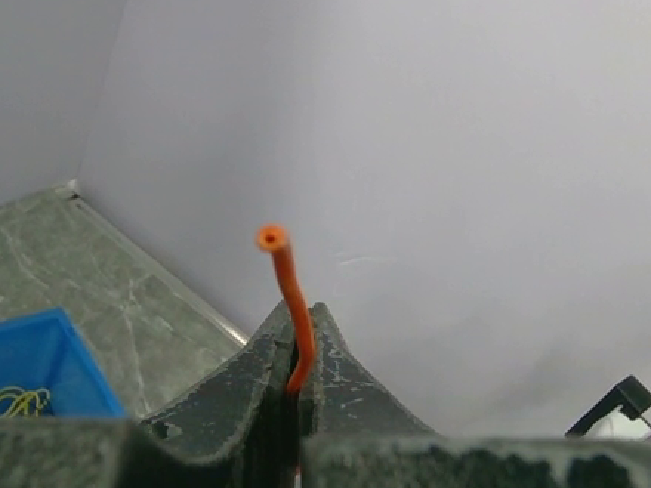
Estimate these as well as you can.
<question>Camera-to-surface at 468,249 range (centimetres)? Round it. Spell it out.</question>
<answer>Seventy-nine centimetres</answer>
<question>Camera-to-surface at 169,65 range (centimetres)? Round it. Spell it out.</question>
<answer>Eighty-eight centimetres</answer>
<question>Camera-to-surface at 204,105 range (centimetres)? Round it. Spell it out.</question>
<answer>Eighty-eight centimetres</answer>
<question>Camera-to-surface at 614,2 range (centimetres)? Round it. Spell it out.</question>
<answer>Sixty-two centimetres</answer>
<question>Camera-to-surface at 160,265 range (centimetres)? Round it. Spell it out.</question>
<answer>Ninety-nine centimetres</answer>
